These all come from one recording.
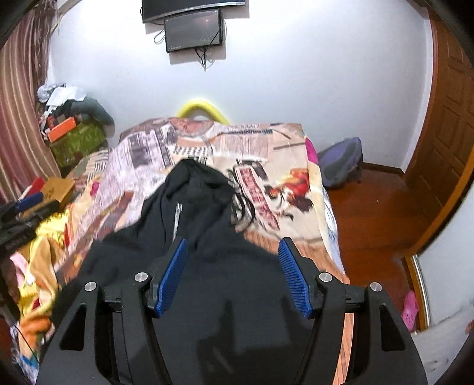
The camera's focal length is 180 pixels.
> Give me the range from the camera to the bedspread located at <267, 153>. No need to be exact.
Roughly 60 cm.
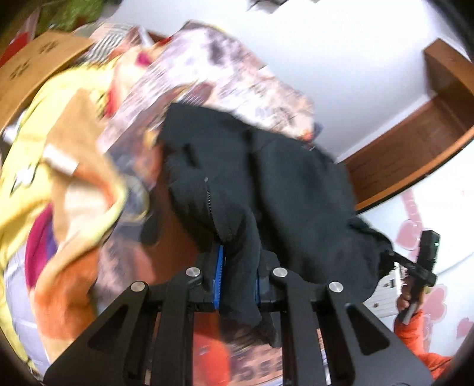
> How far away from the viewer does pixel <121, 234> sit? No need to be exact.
Roughly 22 cm.
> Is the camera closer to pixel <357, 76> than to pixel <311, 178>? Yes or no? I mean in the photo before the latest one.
No.
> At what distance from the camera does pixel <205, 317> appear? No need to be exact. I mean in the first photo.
Roughly 21 cm.
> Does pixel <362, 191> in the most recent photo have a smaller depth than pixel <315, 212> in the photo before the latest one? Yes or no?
No.
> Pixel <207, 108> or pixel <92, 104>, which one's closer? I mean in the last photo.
Pixel <92, 104>.
